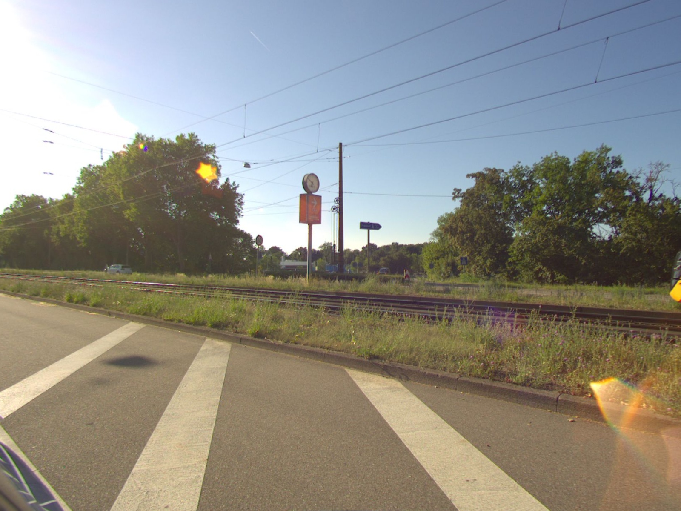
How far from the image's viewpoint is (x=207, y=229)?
60.5 m

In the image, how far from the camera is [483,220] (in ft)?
157

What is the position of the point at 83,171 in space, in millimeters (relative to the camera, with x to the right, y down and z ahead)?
(-44052, -13995, 73858)

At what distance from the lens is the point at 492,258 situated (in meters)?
42.0

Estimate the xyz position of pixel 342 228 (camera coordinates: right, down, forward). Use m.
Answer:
(0.20, -2.28, 36.96)

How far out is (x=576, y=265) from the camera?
3573cm

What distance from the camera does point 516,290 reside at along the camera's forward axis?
13.2 meters

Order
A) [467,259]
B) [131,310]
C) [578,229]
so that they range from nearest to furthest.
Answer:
[131,310]
[578,229]
[467,259]

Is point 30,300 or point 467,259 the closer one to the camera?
point 30,300

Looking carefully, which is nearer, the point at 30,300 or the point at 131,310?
the point at 131,310

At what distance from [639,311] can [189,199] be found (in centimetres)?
5096

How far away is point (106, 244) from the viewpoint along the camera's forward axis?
75174 mm

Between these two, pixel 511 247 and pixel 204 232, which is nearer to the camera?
pixel 511 247

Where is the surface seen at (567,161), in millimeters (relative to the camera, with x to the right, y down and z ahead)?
(19586, -7864, 36217)

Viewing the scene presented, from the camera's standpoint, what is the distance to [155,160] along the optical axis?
5755 cm

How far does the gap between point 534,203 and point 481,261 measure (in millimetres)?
8336

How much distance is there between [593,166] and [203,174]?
45209 millimetres

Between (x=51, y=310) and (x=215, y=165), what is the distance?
52.0 meters

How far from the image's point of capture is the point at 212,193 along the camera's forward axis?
56.5m

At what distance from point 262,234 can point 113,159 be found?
52.7 meters

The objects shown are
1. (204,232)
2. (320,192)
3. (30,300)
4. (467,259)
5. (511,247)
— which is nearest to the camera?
(30,300)

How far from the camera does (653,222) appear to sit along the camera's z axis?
28.5 meters

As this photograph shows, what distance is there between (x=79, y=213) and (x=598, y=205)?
6428 centimetres
